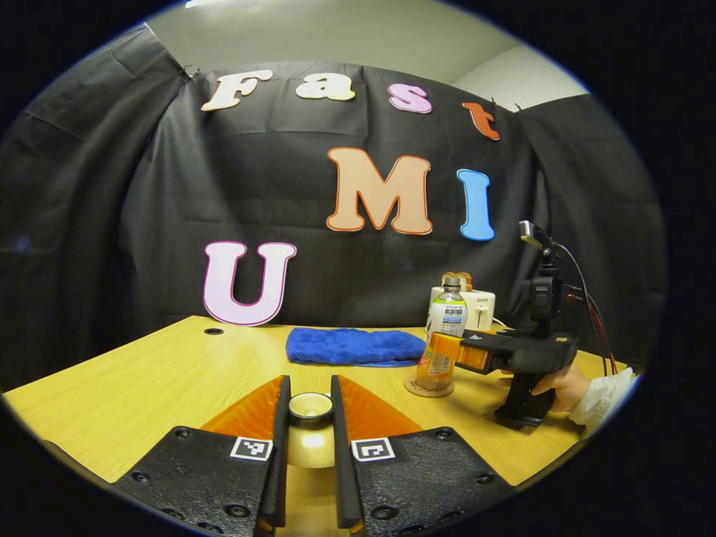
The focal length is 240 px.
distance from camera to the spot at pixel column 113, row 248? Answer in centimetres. Roughly 48.1 centimetres
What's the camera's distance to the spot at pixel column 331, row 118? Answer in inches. Roughly 29.1 inches
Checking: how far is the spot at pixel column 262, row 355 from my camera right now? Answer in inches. Roughly 18.1 inches
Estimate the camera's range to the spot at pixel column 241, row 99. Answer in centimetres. Roughly 69.2 centimetres
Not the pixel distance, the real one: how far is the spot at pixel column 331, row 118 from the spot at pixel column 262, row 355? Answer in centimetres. Roughly 91.8 centimetres
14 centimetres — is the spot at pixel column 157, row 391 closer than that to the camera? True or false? False
